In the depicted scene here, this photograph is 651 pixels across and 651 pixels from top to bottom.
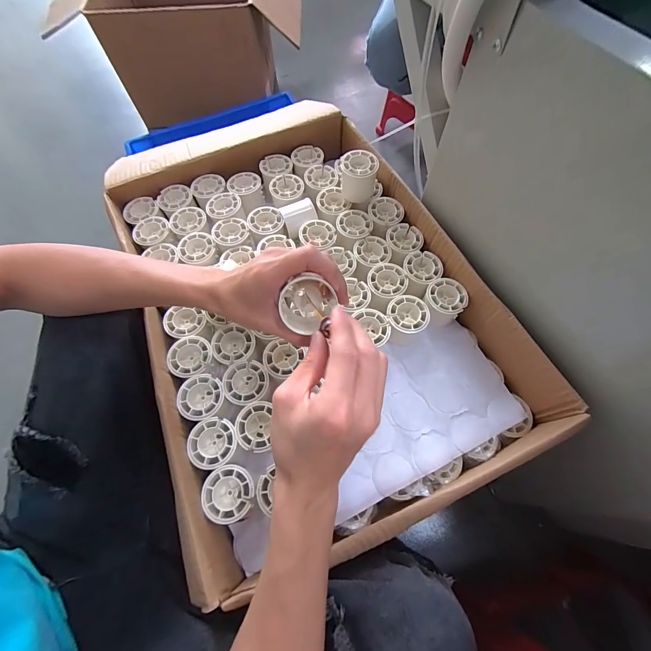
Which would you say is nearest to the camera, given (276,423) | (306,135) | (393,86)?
(276,423)

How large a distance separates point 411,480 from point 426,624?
0.474 ft

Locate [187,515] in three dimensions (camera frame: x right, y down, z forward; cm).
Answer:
(-13.5, 18.7, 31.7)

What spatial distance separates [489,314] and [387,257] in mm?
159

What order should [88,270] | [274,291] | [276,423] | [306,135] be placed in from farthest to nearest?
[306,135] → [88,270] → [274,291] → [276,423]

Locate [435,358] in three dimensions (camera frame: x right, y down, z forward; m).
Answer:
(0.155, 0.047, 0.455)

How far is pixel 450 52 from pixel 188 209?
39.9cm

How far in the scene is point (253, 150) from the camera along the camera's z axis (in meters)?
0.547

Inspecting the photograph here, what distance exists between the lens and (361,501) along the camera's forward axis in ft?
1.243

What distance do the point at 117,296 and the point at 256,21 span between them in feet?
3.785

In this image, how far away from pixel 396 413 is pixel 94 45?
2.098 m

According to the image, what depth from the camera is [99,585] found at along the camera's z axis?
0.343 m

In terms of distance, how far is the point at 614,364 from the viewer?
0.364 meters

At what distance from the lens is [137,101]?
50.29 inches

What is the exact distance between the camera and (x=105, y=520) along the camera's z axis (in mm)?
385

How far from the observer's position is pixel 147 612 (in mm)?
320

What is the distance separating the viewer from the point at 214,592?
291 millimetres

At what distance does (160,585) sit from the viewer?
339mm

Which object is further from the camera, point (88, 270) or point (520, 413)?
point (520, 413)

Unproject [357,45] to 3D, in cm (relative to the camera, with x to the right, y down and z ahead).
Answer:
(14.8, -130.0, 150.4)

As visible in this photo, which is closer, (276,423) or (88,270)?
(276,423)

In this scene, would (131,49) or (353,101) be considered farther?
(353,101)

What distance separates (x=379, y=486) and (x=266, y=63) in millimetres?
1428
